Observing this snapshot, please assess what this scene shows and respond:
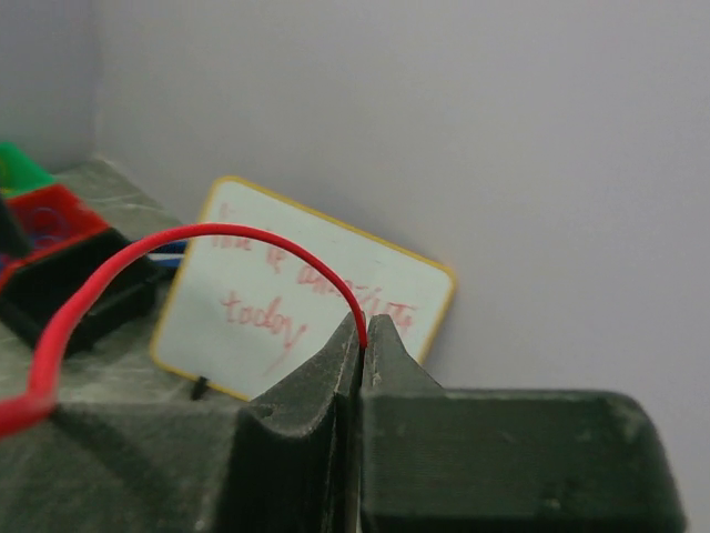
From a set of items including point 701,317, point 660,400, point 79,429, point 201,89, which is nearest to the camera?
point 79,429

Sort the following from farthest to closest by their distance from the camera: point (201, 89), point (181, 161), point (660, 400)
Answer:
point (181, 161)
point (201, 89)
point (660, 400)

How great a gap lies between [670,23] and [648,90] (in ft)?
0.189

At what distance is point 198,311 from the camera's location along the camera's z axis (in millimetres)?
668

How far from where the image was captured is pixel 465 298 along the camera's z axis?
65.3 centimetres

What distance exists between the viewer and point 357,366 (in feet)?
0.332

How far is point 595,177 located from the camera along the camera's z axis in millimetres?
495

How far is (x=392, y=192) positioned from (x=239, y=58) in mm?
294

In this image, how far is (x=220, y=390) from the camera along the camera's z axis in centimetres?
69.7

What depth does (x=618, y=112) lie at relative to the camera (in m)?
0.458

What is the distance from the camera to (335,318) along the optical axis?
0.663 meters

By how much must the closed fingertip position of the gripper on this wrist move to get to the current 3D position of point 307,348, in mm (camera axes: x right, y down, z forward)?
(-69, 94, 520)

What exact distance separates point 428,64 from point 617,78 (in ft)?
0.667

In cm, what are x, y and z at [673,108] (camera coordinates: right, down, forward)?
(30.1, -14.9, 42.9)

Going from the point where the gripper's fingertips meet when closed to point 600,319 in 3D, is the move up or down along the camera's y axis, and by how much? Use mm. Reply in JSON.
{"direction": "down", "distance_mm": 45}

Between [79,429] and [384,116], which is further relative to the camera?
[384,116]

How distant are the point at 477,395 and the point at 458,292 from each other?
637 millimetres

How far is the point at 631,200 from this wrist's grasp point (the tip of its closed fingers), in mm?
447

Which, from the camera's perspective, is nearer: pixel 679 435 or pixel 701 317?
pixel 701 317

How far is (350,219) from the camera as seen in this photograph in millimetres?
705

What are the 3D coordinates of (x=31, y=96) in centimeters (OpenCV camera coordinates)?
(-52.1, -27.5, 80.8)

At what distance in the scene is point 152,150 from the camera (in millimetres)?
885

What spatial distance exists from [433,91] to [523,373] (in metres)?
0.393

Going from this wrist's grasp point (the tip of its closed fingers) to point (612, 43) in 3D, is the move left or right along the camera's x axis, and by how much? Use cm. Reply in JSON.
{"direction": "right", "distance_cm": 24.0}

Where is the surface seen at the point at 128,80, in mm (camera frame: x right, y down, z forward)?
(-384, -316, 841)

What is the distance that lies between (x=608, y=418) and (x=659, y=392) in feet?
2.111

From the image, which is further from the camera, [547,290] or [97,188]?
[97,188]
